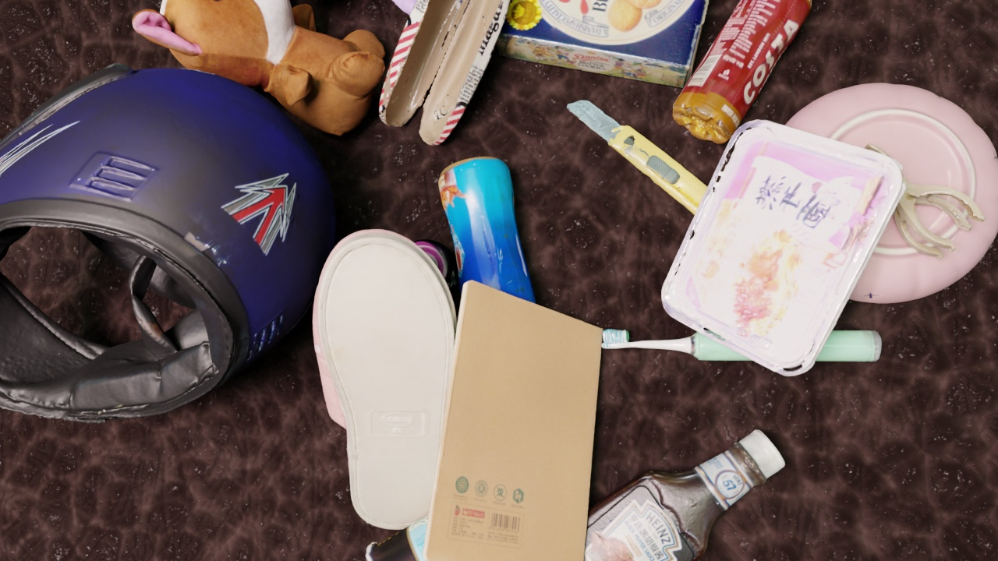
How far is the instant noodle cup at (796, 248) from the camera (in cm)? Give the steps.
Opposite edges: (832, 139), (732, 350)
Physical size across the view ≈ 18.4 cm
Apparent size = √((832 − 732)² + (350 − 139)²) = 233 px
Focal length ≈ 720 px
Depth = focal length × physical size / apparent size = 720 × 18.4 / 233 = 56.9 cm
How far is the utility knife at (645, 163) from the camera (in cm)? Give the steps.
Opposite edges: (577, 100), (700, 201)
Physical size across the view ≈ 14.3 cm
Apparent size = √((700 − 577)² + (201 − 100)²) = 159 px
Depth = focal length × physical size / apparent size = 720 × 14.3 / 159 = 64.8 cm
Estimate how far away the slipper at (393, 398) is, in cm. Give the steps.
Opposite edges: (390, 230), (367, 523)
Physical size across the view ≈ 24.1 cm
Apparent size = √((390 − 367)² + (523 − 230)²) = 294 px
Depth = focal length × physical size / apparent size = 720 × 24.1 / 294 = 59.0 cm
